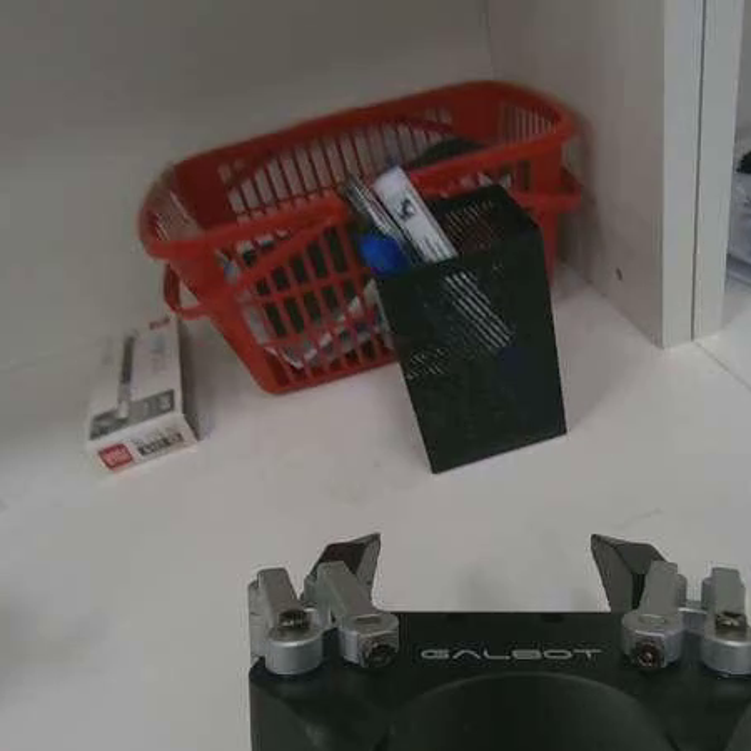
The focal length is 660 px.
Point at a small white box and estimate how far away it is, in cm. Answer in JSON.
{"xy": [139, 393], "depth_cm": 40.1}
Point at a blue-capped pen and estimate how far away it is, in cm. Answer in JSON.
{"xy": [378, 254], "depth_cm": 25.4}
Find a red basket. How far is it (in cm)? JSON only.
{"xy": [297, 241], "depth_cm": 33.0}
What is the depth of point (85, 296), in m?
0.502
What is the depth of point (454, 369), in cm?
29.4
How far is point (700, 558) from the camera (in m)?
0.260
